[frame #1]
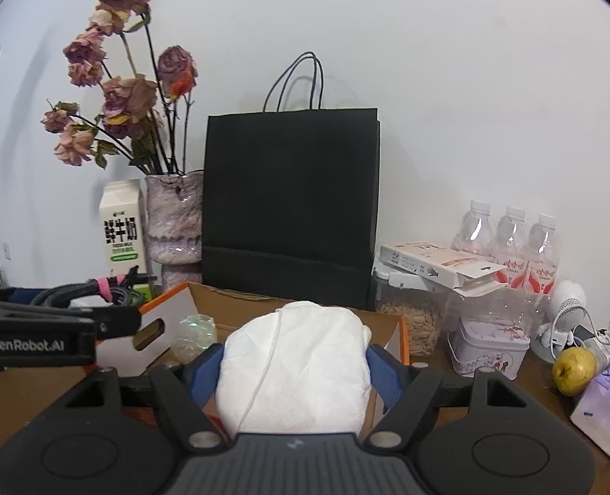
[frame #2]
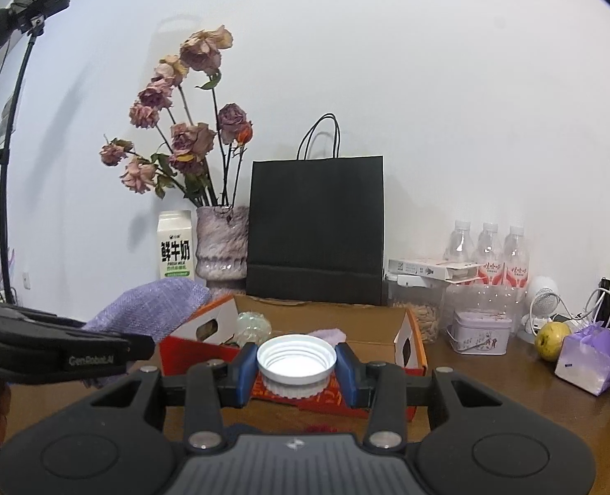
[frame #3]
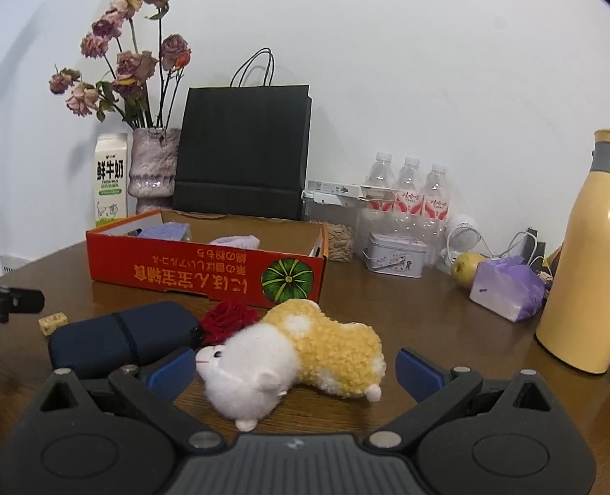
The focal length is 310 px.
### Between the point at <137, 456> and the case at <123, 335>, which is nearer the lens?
the point at <137, 456>

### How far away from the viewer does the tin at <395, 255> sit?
about 53.6cm

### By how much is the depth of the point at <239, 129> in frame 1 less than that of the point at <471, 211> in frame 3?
23.3cm

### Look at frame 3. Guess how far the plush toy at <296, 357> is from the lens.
about 19.2cm

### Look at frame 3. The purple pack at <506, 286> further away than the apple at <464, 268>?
no

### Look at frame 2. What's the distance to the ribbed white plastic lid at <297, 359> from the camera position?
about 12.3cm

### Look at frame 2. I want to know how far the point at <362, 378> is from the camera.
about 9.7cm

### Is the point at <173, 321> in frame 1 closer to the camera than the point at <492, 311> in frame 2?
yes

